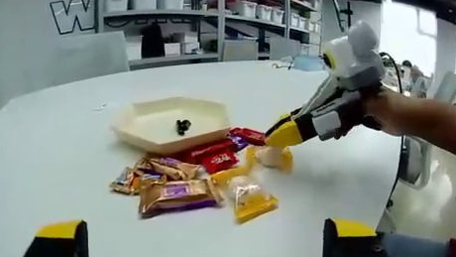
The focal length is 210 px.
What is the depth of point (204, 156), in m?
0.29
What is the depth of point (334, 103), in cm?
21.0
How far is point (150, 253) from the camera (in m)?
0.16
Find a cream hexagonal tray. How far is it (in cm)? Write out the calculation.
Position in the image: (147, 125)
Edges: (116, 134), (227, 117)
Apparent span = sqrt((227 - 116)^2 + (134 - 117)^2) = 112 px
Real span ≈ 20.3 cm
Distance = focal length * real span / apparent span = 210 * 20.3 / 112 = 38.1 cm
